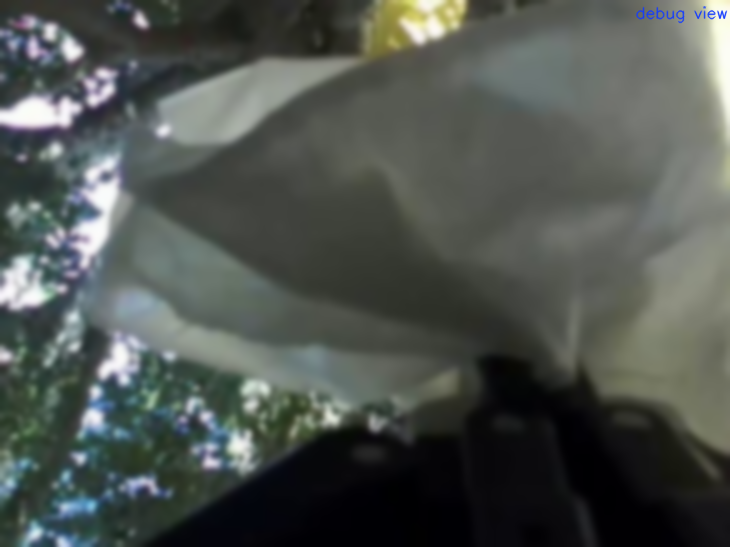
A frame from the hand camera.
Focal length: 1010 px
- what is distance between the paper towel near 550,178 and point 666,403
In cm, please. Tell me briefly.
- Straight-line distance, the paper towel near 550,178 to point 666,403: 3.4 cm.
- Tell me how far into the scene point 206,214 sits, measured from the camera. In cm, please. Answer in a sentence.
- Point 206,214 sits 15.0 cm from the camera.
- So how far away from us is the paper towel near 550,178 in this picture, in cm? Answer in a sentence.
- In camera coordinates, the paper towel near 550,178 has a depth of 14.0 cm.
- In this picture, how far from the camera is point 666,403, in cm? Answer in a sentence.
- From the lens, point 666,403 is about 13.2 cm away.
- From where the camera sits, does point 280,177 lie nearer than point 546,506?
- No.
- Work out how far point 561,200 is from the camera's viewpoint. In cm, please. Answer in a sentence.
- As far as I can tell, point 561,200 is 14.0 cm from the camera.
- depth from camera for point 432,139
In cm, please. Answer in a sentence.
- Point 432,139 has a depth from the camera of 14.1 cm.
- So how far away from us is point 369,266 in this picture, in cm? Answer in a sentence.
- The scene depth at point 369,266 is 14.7 cm.
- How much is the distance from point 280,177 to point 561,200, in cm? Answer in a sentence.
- The segment joining point 280,177 and point 561,200 has a length of 4.0 cm.
